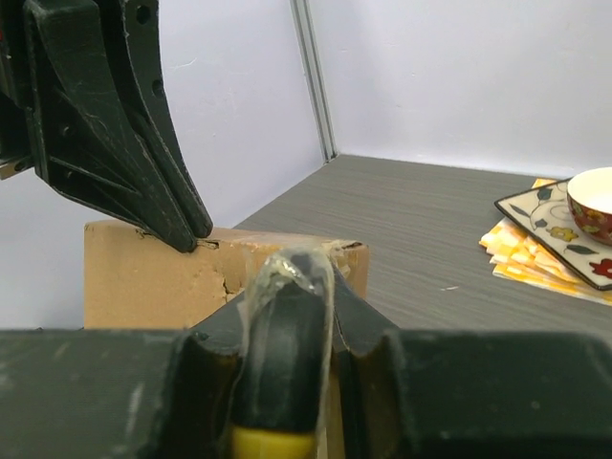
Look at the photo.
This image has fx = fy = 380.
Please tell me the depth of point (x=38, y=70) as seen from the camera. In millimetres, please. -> 146 mm.
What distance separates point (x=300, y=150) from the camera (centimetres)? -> 91.8 cm or so.
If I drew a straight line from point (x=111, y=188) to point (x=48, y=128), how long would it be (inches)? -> Just about 1.5 in.
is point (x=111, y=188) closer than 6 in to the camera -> no
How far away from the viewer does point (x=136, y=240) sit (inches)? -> 8.7 in, roughly.
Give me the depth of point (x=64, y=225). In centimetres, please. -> Looks like 57.9 cm.
